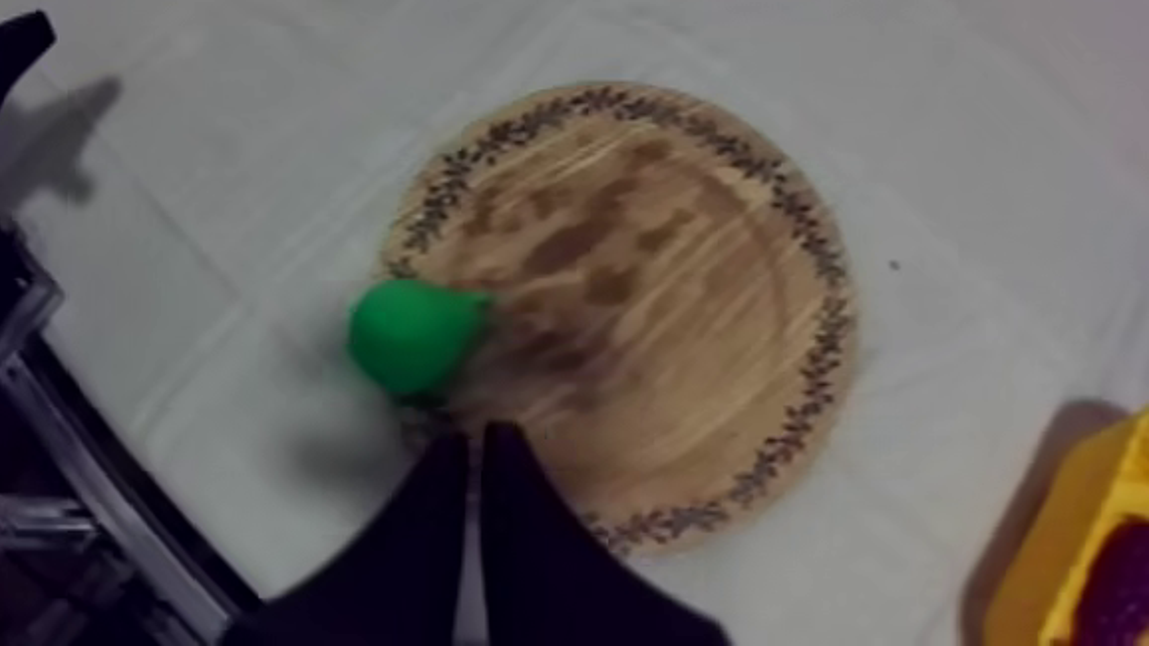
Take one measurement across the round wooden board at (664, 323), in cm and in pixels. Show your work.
Actual size ≈ 30.7 cm
Edge pixels: (446, 148), (816, 446)
Apparent size = √((816 - 446)² + (446 - 148)²) = 475 px
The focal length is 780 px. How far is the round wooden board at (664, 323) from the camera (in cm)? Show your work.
Depth = focal length × actual size / apparent size = 780 × 30.7 / 475 = 50.4 cm
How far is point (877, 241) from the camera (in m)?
0.490
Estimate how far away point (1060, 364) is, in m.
0.459
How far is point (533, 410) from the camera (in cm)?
46.7
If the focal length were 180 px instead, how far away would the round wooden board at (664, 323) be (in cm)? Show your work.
Depth = focal length × actual size / apparent size = 180 × 30.7 / 475 = 11.6 cm
